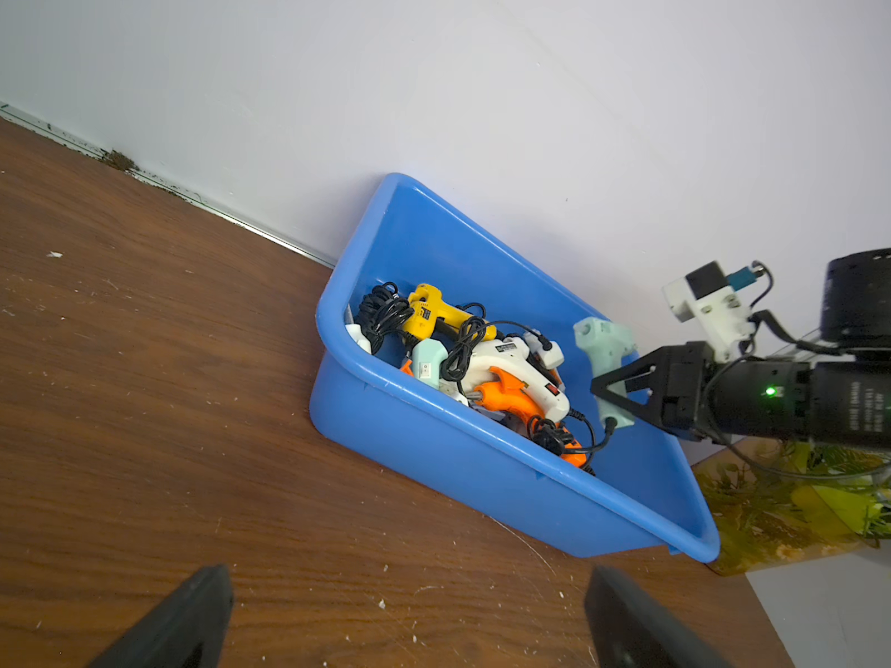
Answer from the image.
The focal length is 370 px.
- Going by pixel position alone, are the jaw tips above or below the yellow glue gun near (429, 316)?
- below
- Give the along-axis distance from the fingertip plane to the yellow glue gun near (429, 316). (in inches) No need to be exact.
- 13 inches
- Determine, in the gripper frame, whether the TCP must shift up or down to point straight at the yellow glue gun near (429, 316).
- down
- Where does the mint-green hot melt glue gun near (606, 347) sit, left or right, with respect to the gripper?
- right
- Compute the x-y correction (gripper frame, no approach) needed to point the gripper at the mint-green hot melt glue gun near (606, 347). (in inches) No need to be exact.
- 9 inches to the right, 3 inches down
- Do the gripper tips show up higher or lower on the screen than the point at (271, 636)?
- higher
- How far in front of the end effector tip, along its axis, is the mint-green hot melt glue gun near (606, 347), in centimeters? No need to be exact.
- 31 centimeters
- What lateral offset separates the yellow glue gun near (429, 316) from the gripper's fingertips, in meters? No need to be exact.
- 0.03 meters to the right
